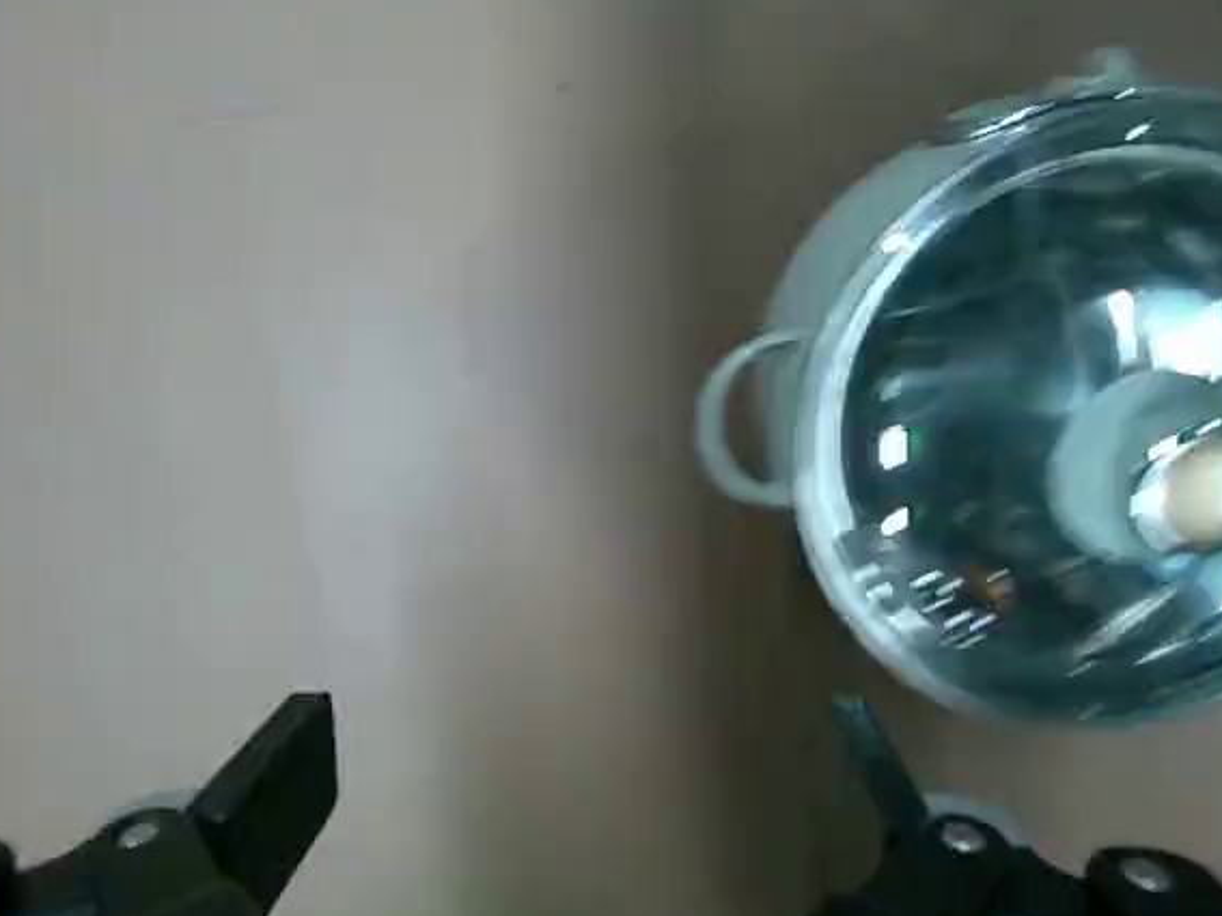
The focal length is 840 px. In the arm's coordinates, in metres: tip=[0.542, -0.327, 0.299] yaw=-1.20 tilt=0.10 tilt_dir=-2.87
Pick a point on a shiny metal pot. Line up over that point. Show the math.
Shiny metal pot: at (1029, 361)
Spot straight below the gripper: (628, 408)
Offset right in the image ≈ 0.169 m
Offset up in the image ≈ 0.037 m
Image right, in the arm's axes = (cos(yaw), sin(yaw)) = (cos(-1.20), sin(-1.20)) = (0.362, -0.932)
Image up, in the arm's axes = (-sin(yaw), cos(yaw)) = (0.932, 0.362)
Move = offset right × image right + offset up × image up = 0.169 × (0.362, -0.932) + 0.037 × (0.932, 0.362) = (0.096, -0.144) m
New position = tip + move = (0.542, -0.327) + (0.096, -0.144) = (0.638, -0.471) m
Distance to move = √(0.096² + (-0.144)²) = 0.173 m
Lined up to begin with (within 0.02 m)? 0.173 ≥ 0.02, so no
